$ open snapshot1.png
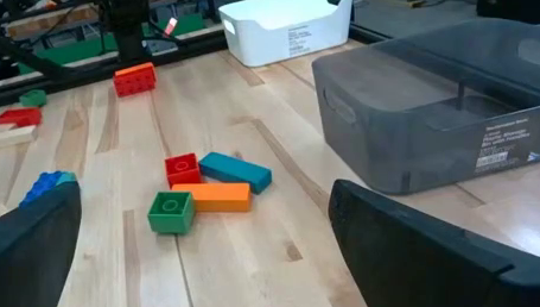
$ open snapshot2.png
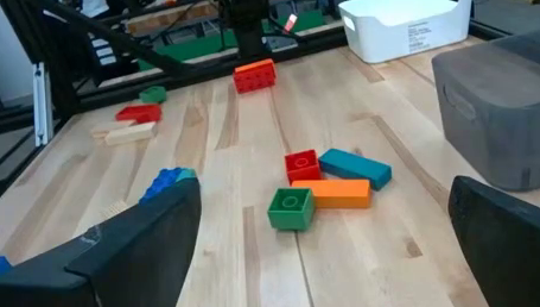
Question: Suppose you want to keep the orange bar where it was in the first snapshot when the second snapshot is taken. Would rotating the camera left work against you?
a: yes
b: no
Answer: a

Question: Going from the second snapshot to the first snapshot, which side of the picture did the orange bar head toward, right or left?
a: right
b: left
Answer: b

